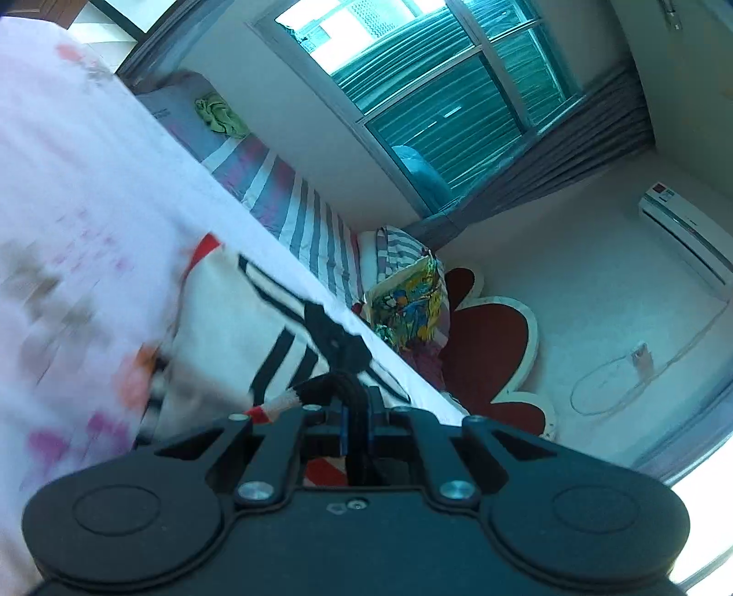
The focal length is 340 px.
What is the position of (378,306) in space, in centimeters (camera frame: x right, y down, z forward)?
(9.9, -3.0, 160.4)

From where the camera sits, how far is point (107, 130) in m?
0.264

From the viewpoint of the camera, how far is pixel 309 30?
134.9 centimetres

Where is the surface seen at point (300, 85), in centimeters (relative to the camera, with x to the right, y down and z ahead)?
(-29.5, -117.9, 145.0)

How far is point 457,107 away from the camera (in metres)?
1.721

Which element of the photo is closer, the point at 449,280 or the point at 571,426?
the point at 571,426

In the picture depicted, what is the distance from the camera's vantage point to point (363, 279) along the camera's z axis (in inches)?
66.91

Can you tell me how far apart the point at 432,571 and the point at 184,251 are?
34.2 centimetres

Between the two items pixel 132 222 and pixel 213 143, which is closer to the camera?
pixel 132 222

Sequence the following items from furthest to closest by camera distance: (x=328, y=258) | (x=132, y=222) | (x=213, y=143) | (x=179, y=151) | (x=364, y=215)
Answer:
(x=364, y=215)
(x=328, y=258)
(x=213, y=143)
(x=179, y=151)
(x=132, y=222)

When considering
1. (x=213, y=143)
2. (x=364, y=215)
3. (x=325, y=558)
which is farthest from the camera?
(x=364, y=215)

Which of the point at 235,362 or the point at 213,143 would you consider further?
the point at 213,143

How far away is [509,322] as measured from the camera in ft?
5.716

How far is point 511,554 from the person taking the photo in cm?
4.3

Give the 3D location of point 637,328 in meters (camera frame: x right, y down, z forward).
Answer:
(1.396, 0.078, 1.259)

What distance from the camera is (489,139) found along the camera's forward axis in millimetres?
1864

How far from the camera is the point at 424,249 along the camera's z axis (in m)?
1.858

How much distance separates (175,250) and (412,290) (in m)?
1.401

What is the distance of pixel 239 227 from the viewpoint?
1.411 ft

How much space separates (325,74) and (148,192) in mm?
1610

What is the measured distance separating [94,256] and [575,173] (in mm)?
2536

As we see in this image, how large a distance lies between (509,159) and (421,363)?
1352mm

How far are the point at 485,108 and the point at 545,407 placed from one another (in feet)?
5.769
